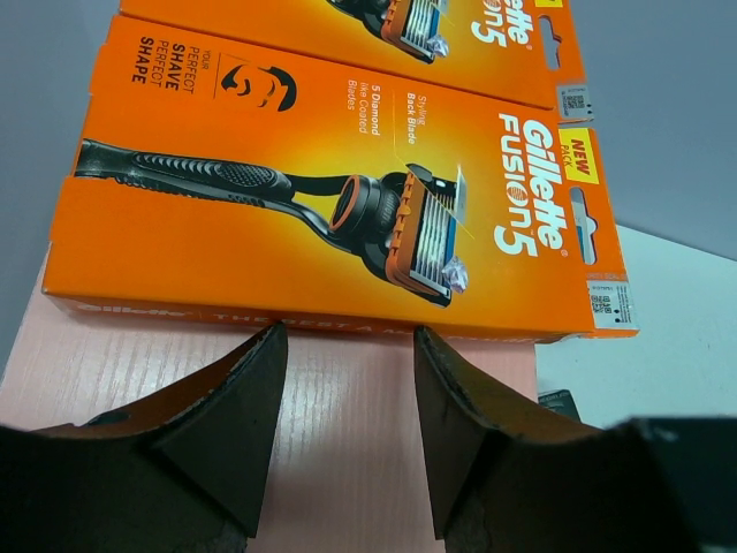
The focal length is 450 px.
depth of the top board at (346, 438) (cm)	15.0
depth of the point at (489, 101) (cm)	18.4
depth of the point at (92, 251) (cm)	12.3
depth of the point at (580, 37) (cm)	44.7
